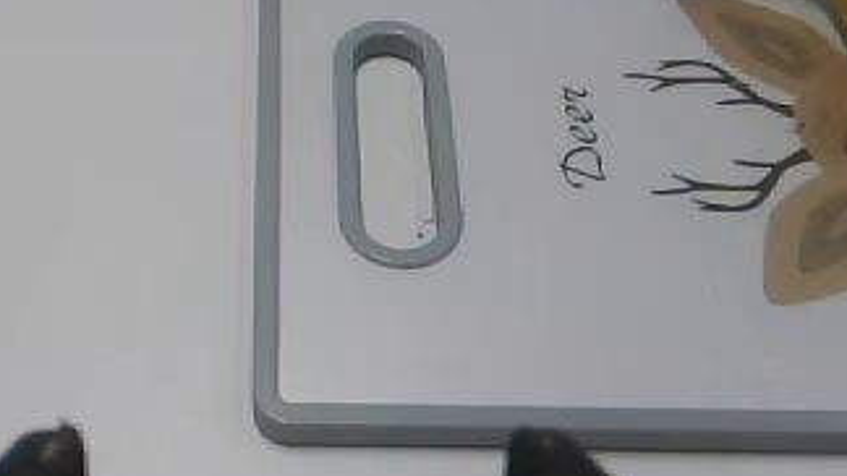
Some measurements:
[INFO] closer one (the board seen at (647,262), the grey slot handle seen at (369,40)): the board
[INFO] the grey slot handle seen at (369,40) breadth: 3.9 cm
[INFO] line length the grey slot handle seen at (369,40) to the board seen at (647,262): 13.1 cm
